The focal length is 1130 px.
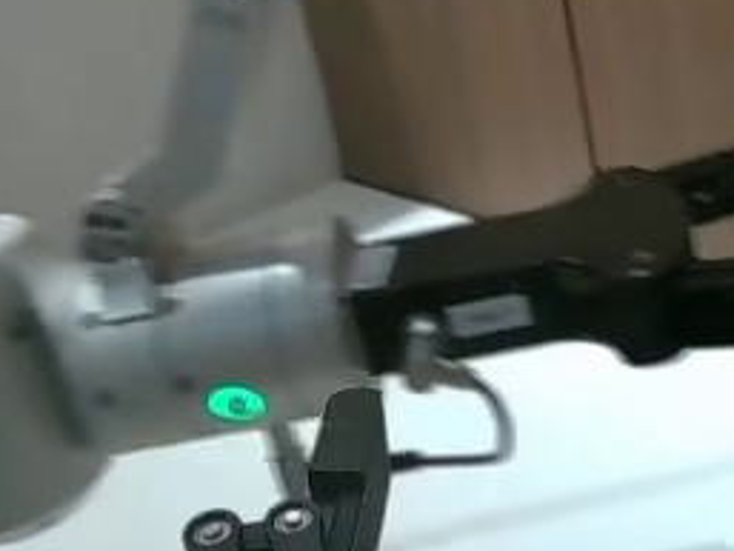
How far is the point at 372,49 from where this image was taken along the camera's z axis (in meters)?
1.029

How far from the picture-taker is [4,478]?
0.373 m

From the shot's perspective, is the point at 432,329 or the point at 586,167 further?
the point at 586,167

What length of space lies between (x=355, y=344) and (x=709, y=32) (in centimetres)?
37.8

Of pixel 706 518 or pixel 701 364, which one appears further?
pixel 701 364

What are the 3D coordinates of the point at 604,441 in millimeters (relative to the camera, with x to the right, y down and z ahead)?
(133, 93, 627)

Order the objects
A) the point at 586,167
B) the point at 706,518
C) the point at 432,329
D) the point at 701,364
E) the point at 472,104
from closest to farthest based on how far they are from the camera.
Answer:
the point at 432,329, the point at 706,518, the point at 701,364, the point at 586,167, the point at 472,104

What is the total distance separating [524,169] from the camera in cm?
87.1

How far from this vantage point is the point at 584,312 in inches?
13.25

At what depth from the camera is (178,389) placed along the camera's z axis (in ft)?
1.208

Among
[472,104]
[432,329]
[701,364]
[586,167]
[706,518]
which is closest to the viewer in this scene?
[432,329]

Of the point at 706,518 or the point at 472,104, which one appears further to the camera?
the point at 472,104

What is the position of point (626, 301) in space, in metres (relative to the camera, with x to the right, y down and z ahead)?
(0.077, 0.008, 0.329)

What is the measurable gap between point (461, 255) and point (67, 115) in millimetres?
672

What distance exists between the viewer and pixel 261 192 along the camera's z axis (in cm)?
110.2

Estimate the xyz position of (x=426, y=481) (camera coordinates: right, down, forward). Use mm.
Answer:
(35, 113, 631)

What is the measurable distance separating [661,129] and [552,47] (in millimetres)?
116

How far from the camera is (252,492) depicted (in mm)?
667

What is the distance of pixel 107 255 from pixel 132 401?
0.047 metres

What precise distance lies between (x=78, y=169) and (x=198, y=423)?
25.16 inches

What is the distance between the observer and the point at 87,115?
0.965m

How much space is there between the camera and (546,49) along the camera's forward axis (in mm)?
785

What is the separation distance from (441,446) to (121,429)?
0.311 meters
